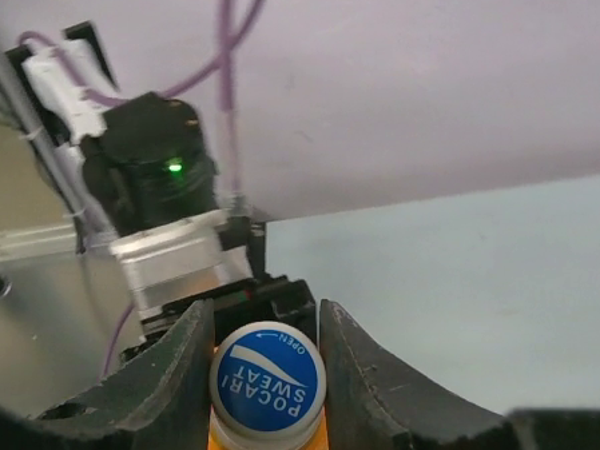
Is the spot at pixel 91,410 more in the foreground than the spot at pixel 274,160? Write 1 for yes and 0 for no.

1

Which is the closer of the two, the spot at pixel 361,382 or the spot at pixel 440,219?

spot at pixel 361,382

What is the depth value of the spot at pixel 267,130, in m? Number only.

0.841

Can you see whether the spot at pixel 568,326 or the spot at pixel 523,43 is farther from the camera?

spot at pixel 523,43

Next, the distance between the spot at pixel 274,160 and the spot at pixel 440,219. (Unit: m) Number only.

0.283

